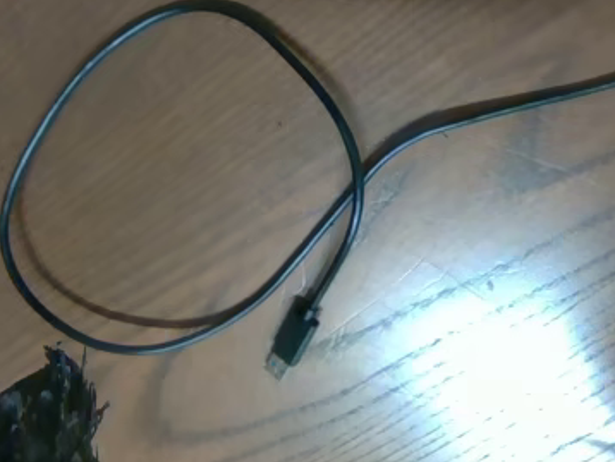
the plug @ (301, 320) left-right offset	Left by 2.6 cm.
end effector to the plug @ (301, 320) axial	14.9 cm.
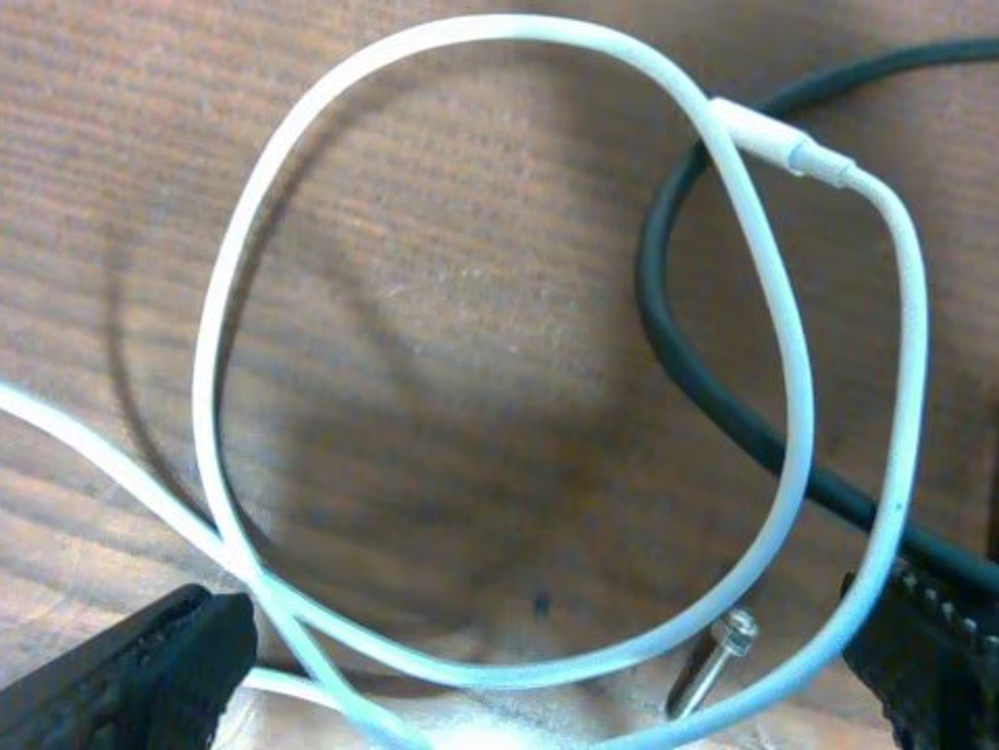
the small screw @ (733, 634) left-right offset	Right by 3.4 cm.
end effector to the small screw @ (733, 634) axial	1.5 cm.
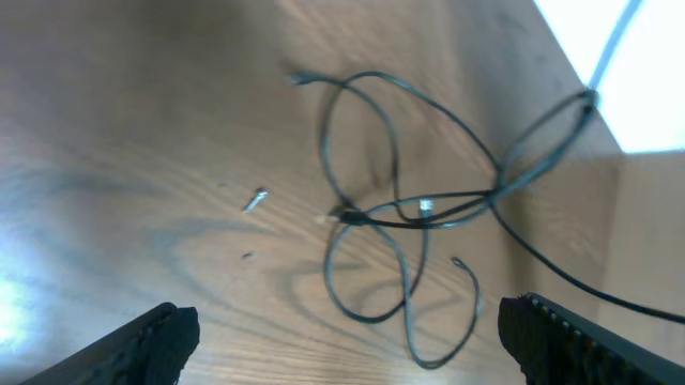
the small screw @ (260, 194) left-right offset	Left by 7.3 cm.
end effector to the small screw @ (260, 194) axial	20.1 cm.
